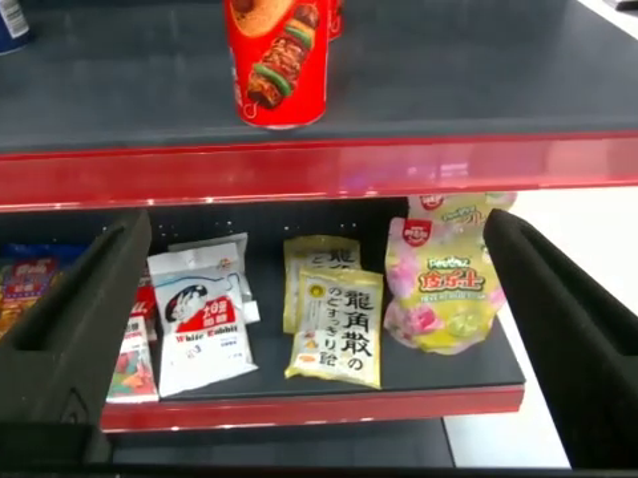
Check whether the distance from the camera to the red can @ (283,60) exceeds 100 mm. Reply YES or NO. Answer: YES
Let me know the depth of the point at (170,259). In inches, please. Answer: 26.3 in
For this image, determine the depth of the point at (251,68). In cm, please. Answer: 26.5 cm
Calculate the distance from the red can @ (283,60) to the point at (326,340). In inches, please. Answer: 17.7 in
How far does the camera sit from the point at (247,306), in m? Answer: 0.654 m
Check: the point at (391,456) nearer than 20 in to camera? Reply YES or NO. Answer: NO
